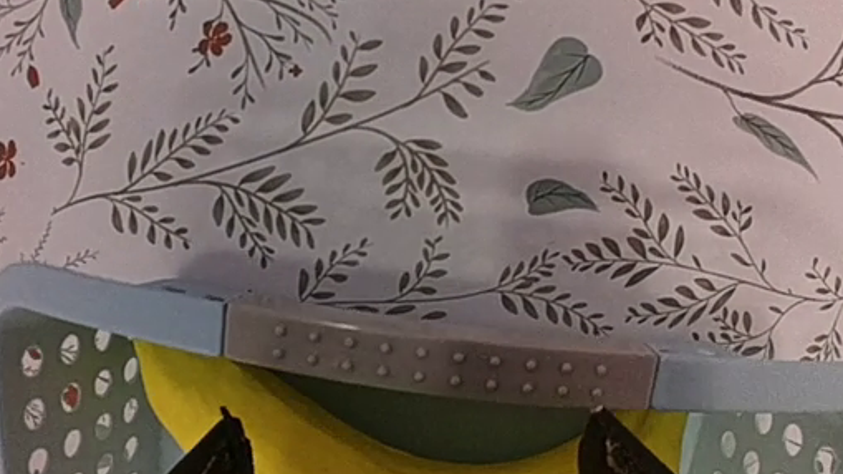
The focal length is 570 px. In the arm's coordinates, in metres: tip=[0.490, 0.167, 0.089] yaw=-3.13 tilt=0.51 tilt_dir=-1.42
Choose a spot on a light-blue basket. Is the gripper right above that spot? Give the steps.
Light-blue basket: pixel (785, 440)
Going straight down, the gripper lands at: (433, 334)
Gap right in the image ≈ 0.097 m
Gap up in the image ≈ -0.025 m
Image right, in the arm's axes = (cos(yaw), sin(yaw)) = (cos(-3.13), sin(-3.13)) = (-1.000, -0.012)
Image up, in the arm's axes = (-sin(yaw), cos(yaw)) = (0.012, -1.000)
Move = gap right * image right + gap up * image up = 0.097 * (-1.000, -0.012) + (-0.025) * (0.012, -1.000) = (-0.097, 0.024) m
Goal = tip + move = (0.490, 0.167) + (-0.097, 0.024) = (0.393, 0.191) m
Length of the move = sqrt((-0.097)^2 + 0.024^2) = 0.100 m
Lined up (within 0.02 m)? 0.100 >= 0.02, so no
